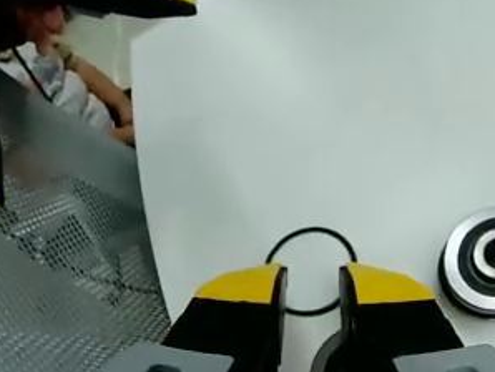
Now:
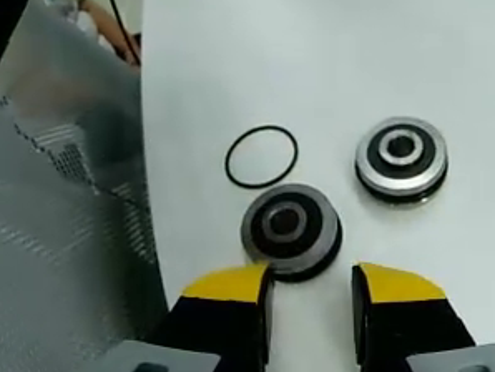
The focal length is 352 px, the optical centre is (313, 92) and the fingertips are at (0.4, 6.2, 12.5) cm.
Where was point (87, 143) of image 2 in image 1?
[87, 213]
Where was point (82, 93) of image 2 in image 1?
[74, 170]
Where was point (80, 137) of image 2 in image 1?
[79, 207]
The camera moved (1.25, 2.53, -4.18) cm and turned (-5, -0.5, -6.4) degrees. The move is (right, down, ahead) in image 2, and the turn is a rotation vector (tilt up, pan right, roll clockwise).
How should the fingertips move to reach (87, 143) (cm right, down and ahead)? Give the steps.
Same point in image 1: (87, 213)
Lens distortion: too large to triangulate
Depth by eye ≈ 21.0 cm
Right of the camera ≈ -16.0 cm
Down from the camera ≈ 3.6 cm
From the fingertips = (right, down, depth) - fingertips = (-16.0, 3.6, 21.0) - (0.4, 6.2, 12.5) = (-16.4, -2.6, 8.5) cm
Would the fingertips close on that exact spot? no
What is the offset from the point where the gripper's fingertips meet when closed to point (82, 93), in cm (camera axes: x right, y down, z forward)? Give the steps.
Same point in image 1: (74, 170)
Lens distortion: too large to triangulate
Depth by eye ≈ 23.4 cm
Right of the camera ≈ -18.2 cm
Down from the camera ≈ 0.1 cm
From the fingertips = (right, down, depth) - fingertips = (-18.2, 0.1, 23.4) - (0.4, 6.2, 12.5) = (-18.6, -6.1, 10.9) cm
Would the fingertips close on that exact spot? no
